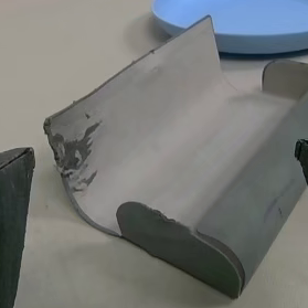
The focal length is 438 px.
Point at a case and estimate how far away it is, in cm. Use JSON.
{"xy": [211, 163], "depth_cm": 23.6}
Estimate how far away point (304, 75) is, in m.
0.266
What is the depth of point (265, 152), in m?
0.196
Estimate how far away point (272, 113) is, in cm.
27.0
